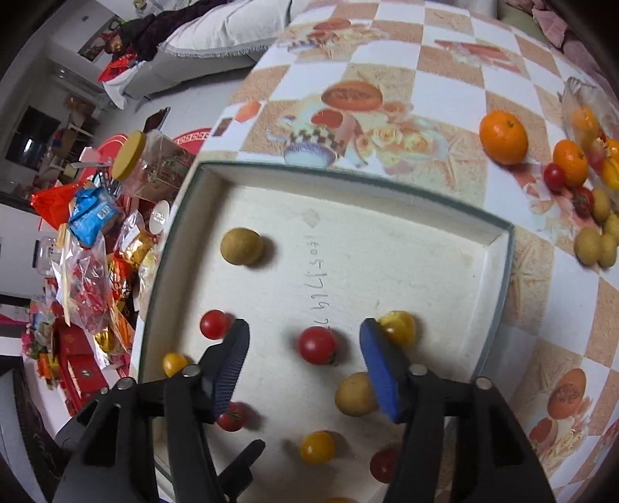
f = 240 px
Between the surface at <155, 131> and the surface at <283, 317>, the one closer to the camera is the surface at <283, 317>.
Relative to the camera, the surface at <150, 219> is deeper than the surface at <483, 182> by 295 millimeters.
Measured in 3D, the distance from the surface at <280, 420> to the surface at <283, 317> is 74 millimeters.
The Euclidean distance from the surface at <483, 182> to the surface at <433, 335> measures 106 millimeters.
